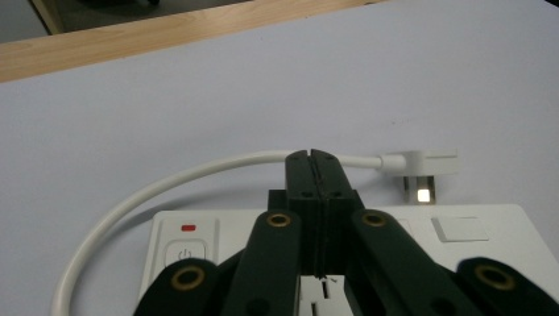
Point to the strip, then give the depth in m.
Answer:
(514,242), 0.158 m

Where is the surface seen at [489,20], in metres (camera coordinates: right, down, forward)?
(0.287, -0.189, 0.388)

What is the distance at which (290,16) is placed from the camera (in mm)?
375

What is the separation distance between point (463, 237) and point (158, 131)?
0.208m

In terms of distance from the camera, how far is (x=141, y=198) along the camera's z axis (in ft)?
0.516

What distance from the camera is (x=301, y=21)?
0.330 meters

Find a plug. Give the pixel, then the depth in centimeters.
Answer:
(423, 163), 17.3 centimeters

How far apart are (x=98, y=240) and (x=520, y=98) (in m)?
0.377

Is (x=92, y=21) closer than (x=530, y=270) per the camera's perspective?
No

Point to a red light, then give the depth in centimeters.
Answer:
[187, 228], 14.1 centimeters

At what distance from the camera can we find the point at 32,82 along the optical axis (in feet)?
0.743

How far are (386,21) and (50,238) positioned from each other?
15.40 inches

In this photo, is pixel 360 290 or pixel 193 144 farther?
pixel 193 144

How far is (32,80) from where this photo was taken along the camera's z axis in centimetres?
22.7

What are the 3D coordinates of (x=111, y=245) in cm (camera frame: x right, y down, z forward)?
(-9.4, 4.9, 15.9)

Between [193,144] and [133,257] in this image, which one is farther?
[193,144]

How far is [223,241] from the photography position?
14.1 cm

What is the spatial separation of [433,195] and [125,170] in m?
0.206

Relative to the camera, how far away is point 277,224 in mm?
70

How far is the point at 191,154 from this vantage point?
0.201m
